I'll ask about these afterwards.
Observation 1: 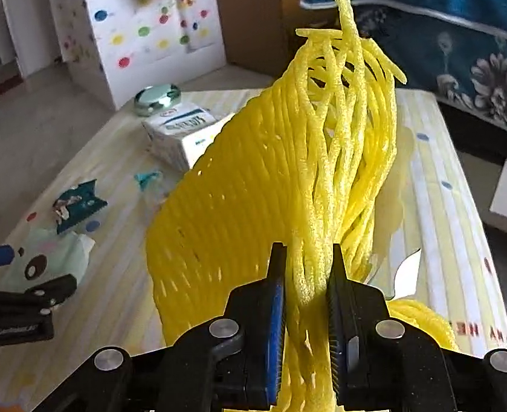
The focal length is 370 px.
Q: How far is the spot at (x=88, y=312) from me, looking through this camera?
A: 26.1 cm.
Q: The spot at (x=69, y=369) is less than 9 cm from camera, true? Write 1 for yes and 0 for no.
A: 0
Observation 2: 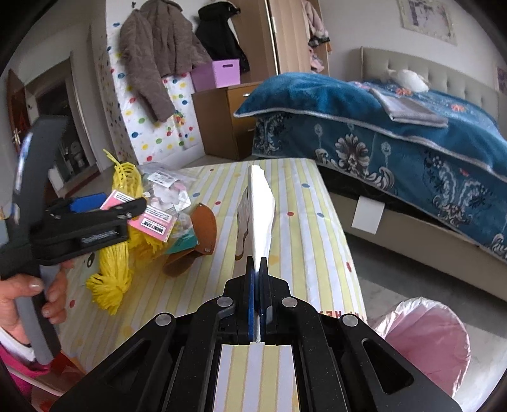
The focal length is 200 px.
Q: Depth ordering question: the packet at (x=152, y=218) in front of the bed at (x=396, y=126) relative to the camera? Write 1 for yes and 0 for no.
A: 1
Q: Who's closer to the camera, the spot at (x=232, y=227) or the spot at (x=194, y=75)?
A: The spot at (x=232, y=227).
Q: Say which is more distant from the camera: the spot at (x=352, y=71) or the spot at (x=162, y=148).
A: The spot at (x=352, y=71).
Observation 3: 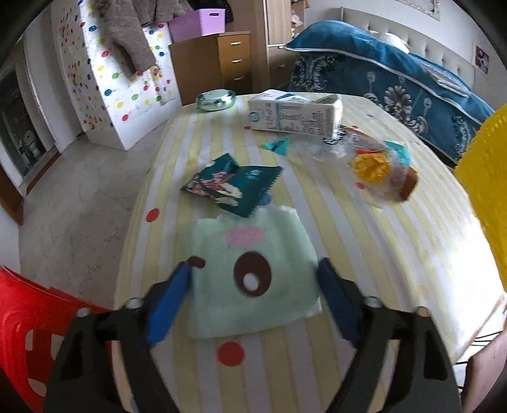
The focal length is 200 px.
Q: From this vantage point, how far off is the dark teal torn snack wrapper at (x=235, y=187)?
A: 14.6 cm.
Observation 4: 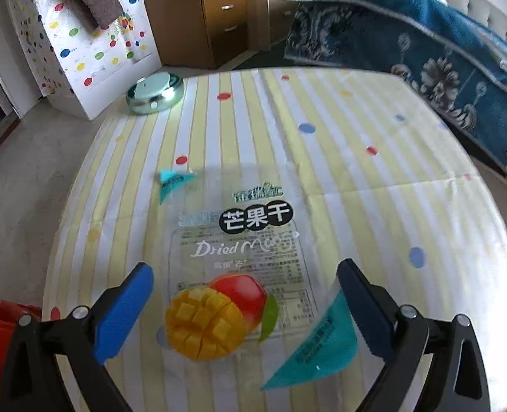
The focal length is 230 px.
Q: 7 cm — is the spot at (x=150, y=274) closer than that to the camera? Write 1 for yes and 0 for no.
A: 0
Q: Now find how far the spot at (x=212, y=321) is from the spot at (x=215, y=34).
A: 131.6 cm.
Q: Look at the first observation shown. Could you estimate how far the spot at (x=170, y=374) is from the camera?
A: 6.8 cm.
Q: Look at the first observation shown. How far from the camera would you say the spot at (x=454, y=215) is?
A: 28.5 cm.
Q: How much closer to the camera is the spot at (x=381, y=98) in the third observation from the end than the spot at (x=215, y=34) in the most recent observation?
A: 61.1 cm.
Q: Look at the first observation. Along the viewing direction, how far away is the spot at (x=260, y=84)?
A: 151.9 cm.
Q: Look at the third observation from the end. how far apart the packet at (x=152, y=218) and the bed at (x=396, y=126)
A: 46.0 cm.
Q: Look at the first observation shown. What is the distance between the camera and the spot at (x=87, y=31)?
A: 134.4 cm.
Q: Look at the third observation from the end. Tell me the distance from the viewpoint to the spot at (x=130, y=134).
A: 111.9 cm.
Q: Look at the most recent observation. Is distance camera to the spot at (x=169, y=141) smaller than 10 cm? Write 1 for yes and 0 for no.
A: 0
